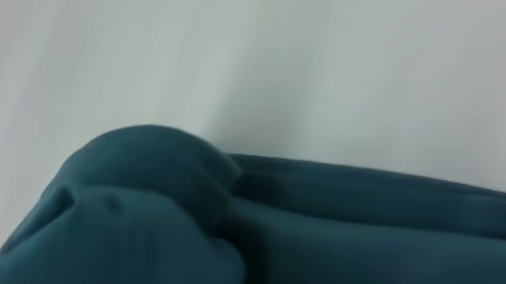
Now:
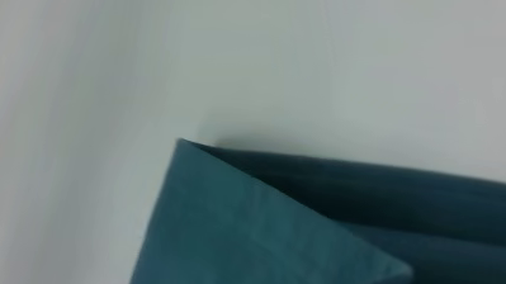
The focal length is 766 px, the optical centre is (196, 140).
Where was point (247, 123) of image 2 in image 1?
[237, 135]
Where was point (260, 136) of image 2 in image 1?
[246, 146]
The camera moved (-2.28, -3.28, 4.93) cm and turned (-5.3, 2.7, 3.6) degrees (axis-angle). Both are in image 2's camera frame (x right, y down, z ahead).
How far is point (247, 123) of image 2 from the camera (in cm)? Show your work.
Same point in image 1: (237, 135)
Lens distortion: small
Without the rotation = (237, 135) rotated by (5.3, -2.7, -3.6) degrees = (198, 63)
Disparity in y = 63 - 123 = -60 px
Pixels from centre = 63 - 140 = -77 px
Depth = (focal length · move down - pixels from centre · move ahead) / disparity = (766 · (-3.28) - (-77) · 4.93) / (-60) = (-2512.48 - (-379.61)) / (-60) = -2132.87 / (-60) = 35.5 cm
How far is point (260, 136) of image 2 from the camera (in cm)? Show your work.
Same point in image 1: (246, 146)
Lens distortion: small
Without the rotation = (246, 146) rotated by (5.3, -2.7, -3.6) degrees = (208, 73)
Disparity in y = 73 - 136 = -63 px
Pixels from centre = 73 - 140 = -67 px
Depth = (focal length · move down - pixels from centre · move ahead) / disparity = (766 · (-3.28) - (-67) · 4.93) / (-63) = (-2512.48 - (-330.31)) / (-63) = -2182.17 / (-63) = 34.6 cm
